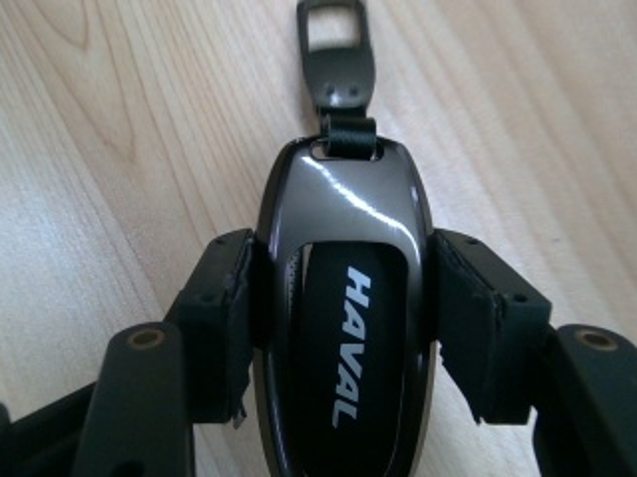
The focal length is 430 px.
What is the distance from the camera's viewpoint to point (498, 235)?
0.131 m

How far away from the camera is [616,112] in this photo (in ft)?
0.442

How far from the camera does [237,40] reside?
0.134 meters

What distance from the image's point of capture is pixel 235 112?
13.2 cm

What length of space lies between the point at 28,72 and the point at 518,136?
6.02 inches

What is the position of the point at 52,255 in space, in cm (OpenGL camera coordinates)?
(-8.0, -0.5, -12.8)

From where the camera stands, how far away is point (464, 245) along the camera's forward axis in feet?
0.287

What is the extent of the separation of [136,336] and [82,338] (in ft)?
0.247

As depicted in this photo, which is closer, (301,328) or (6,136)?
(301,328)

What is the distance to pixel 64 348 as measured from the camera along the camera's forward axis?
0.126 m

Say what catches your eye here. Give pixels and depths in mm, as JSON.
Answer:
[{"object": "wooden table", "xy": [34, 199], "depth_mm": 129}, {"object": "car key fob", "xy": [343, 299], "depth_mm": 84}]

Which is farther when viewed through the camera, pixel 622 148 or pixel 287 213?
pixel 622 148

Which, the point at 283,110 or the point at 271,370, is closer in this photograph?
the point at 271,370

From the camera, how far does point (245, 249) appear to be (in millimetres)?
86

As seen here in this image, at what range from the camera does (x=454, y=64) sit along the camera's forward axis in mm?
135

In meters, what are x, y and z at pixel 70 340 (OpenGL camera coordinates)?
(-0.074, -0.031, -0.126)

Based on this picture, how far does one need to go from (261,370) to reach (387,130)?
0.083 m

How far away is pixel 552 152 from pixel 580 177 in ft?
0.038
